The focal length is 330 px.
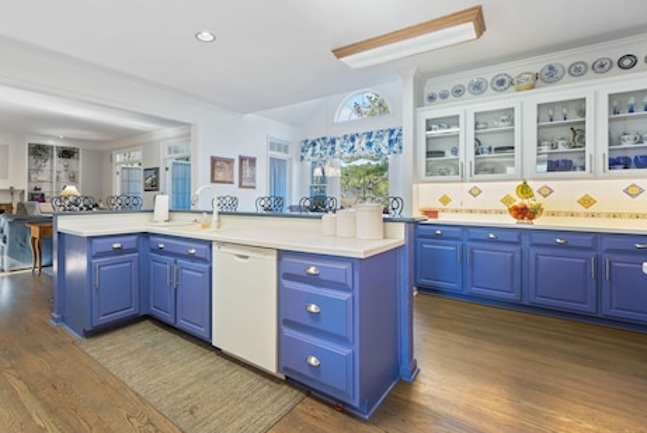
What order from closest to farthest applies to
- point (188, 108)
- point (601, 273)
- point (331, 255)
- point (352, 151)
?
1. point (331, 255)
2. point (601, 273)
3. point (188, 108)
4. point (352, 151)

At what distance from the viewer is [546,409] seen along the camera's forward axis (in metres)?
2.02

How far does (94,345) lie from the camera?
2.33m

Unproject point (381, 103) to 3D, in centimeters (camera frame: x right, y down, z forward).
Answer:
(109, -231, 677)

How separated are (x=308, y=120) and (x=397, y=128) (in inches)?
90.7

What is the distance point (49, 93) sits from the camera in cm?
326

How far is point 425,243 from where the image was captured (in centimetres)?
394

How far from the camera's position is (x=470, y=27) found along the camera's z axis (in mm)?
2777

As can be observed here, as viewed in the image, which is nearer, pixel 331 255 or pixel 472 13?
pixel 331 255

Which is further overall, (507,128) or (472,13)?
(507,128)

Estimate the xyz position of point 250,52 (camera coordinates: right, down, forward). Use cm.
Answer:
(-79, -174, 330)

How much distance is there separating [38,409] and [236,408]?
1.05 metres

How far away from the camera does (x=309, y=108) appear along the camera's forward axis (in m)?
7.31

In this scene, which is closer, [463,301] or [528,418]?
[528,418]

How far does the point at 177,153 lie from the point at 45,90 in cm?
361

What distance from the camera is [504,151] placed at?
4.00m

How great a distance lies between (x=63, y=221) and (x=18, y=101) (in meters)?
4.10

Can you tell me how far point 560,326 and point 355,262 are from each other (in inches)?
99.6

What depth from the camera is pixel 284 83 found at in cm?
433

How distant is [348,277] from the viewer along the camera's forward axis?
171cm

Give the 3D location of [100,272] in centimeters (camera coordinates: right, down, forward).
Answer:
(-178, 44, 241)

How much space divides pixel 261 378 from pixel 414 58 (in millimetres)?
3491

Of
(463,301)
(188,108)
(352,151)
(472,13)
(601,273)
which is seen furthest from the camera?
(352,151)
